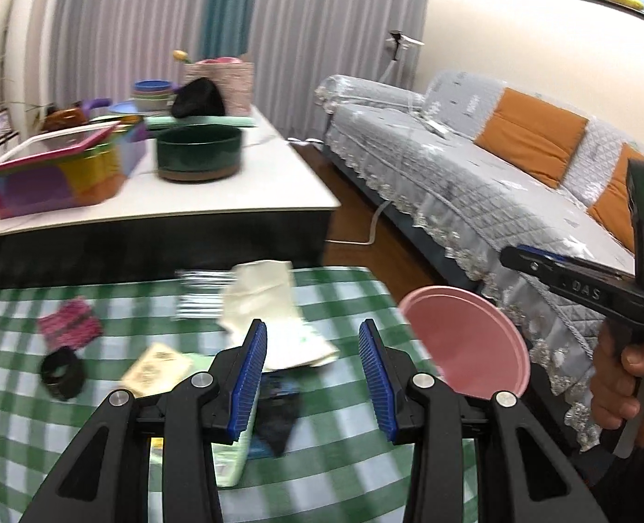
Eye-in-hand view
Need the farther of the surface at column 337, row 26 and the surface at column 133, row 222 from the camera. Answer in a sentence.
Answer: The surface at column 337, row 26 is the more distant one.
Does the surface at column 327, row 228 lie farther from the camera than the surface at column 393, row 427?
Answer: Yes.
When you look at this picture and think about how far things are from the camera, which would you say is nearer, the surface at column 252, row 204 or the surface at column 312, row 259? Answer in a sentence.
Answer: It looks like the surface at column 252, row 204 is nearer.
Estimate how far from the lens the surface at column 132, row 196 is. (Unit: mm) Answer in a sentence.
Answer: It's roughly 303 mm from the lens.
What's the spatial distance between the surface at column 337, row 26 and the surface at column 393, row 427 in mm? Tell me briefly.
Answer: 2398 mm
